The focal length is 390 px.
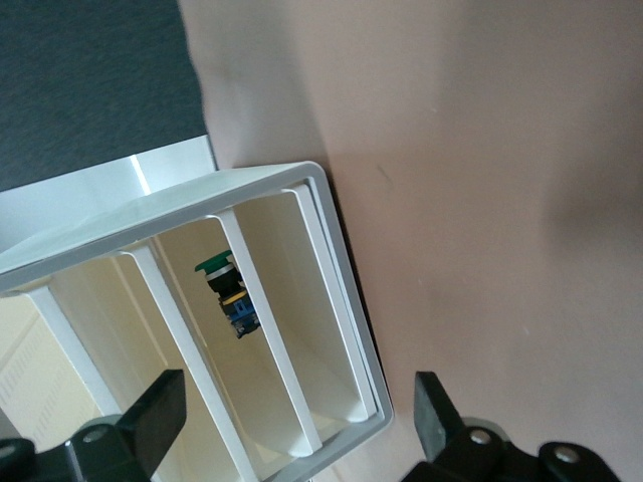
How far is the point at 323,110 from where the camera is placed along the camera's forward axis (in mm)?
299

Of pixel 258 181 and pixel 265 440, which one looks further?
pixel 265 440

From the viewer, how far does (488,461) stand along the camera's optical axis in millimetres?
95

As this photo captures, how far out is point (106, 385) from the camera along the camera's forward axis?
28.3 centimetres

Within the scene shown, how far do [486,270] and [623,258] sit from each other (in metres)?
0.07

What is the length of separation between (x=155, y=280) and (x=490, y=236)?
226 mm

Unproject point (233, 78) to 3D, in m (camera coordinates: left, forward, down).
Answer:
(0.107, 0.457, -0.197)

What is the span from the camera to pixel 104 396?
0.28 m

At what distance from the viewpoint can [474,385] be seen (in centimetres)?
25.4

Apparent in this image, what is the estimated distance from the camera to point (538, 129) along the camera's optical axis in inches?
5.93

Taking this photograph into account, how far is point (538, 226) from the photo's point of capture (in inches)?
6.59

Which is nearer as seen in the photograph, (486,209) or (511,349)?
(486,209)

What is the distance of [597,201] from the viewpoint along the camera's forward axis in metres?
0.14

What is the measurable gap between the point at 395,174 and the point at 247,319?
0.633 ft

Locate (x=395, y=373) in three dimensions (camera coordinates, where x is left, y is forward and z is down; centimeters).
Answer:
(-6.6, 36.5, 12.0)

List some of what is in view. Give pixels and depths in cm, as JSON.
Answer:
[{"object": "green-capped button", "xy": [216, 266], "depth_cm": 35.0}]
